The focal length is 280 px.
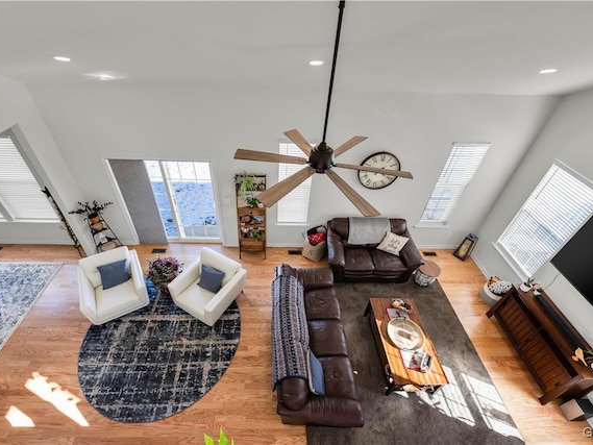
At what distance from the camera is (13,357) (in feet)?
12.9

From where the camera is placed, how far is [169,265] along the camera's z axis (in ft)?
15.7

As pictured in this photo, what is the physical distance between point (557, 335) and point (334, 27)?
4833 mm

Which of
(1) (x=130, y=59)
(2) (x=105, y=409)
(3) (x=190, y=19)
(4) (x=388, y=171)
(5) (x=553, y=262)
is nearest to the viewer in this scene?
(3) (x=190, y=19)

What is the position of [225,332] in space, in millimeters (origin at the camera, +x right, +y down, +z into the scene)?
(-1151, 1781, 4467)

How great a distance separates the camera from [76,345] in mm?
4138

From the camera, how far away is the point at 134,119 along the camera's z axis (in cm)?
440

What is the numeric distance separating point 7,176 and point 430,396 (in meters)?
7.84

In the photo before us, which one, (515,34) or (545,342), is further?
(545,342)

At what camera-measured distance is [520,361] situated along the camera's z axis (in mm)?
4513

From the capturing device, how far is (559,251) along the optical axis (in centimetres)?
425

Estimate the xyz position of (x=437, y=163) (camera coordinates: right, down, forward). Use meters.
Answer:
(2.58, -1.09, 5.26)

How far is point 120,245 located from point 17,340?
2.22 meters

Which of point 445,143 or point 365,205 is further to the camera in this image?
point 445,143

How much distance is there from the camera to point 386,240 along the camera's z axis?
18.3 feet

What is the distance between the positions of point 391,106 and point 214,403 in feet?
16.7

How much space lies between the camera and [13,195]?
511 cm

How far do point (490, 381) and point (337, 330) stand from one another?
2.38m

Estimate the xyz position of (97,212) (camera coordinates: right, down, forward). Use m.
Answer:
(-3.87, -0.20, 5.29)

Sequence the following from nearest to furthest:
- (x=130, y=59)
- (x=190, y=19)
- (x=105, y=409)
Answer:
1. (x=190, y=19)
2. (x=130, y=59)
3. (x=105, y=409)

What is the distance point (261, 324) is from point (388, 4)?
4373 mm

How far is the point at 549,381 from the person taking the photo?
3.94 m
